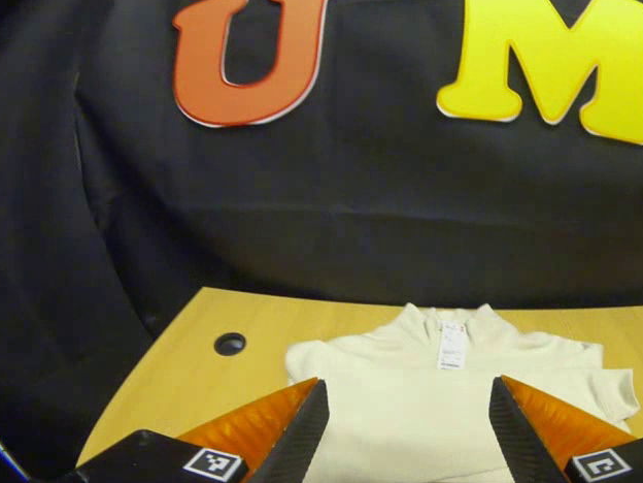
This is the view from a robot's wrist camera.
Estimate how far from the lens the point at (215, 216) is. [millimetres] Somewhere near 564 mm.
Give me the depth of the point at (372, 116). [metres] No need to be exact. It's roughly 0.41 m from the lens.
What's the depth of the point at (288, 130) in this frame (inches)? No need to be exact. The camera is 18 in from the point at (288, 130).
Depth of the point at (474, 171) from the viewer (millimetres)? Estimated at 399 mm.
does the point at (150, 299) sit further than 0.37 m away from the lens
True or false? true
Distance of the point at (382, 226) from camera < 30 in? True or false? true
